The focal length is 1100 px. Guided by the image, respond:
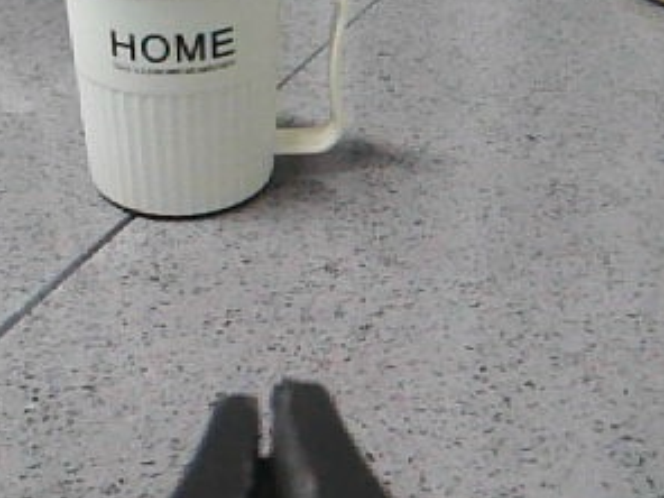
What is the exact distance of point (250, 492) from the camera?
0.299ft

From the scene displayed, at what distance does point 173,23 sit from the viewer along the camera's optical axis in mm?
374

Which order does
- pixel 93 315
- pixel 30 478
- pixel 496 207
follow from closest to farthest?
pixel 30 478 → pixel 93 315 → pixel 496 207

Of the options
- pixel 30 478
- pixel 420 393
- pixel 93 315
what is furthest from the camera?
pixel 93 315

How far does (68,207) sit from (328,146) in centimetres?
10.7

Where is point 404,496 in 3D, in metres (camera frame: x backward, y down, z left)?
(-0.311, 0.068, -0.020)

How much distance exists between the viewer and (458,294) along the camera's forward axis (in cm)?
38.7

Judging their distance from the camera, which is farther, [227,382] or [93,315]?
[93,315]

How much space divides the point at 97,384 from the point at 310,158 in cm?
15.8

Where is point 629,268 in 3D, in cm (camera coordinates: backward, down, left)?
(-40.2, 0.6, -10.5)

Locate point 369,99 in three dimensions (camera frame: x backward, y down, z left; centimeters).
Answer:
(-51.0, -6.9, -1.7)

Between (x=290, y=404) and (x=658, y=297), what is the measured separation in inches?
11.89

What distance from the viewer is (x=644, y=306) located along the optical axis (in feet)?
1.259

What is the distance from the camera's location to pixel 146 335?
1.201ft

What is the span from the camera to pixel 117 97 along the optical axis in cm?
39.6

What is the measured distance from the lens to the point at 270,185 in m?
0.446

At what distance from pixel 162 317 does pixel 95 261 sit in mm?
43

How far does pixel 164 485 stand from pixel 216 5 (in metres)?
0.163

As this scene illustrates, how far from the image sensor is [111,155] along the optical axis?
0.414m

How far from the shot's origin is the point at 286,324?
14.68 inches

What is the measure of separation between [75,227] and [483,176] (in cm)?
16.6

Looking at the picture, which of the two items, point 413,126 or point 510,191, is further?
point 413,126

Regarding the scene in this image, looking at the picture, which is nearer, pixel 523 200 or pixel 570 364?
pixel 570 364
